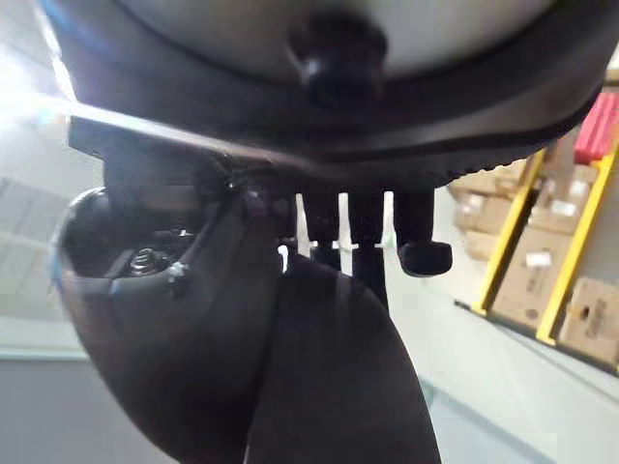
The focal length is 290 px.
Q: Estimate the distance between the camera and the surface at [342, 341]. Answer in meters. Format: JSON
A: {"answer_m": 0.064}
Q: Is the separation between the housing located at [291, 387] and the camera under 0.03 metres? Format: JSON
A: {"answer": false}
Q: Find the distance between the surface at [343, 359] and the camera. Answer in meters. Format: JSON
A: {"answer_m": 0.061}
Q: What depth would a depth sensor at the camera report for the surface at [351, 306], in meters? Format: JSON
A: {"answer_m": 0.072}
Q: What is the direct line distance between the surface at [342, 341] and the housing located at [291, 387], in meters? Format: JSON
A: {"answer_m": 0.014}
Q: What is the true 3D distance from the surface at [521, 100] to the surface at [363, 330], in meters? Format: JSON
A: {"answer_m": 0.056}
Q: Hey, which is nearer the camera, the surface at [363, 330] or the surface at [396, 16]? Format: JSON
A: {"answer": "surface at [396, 16]"}
Q: What's the camera depth reading for the surface at [521, 100], in meters? Format: JSON
A: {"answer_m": 0.054}
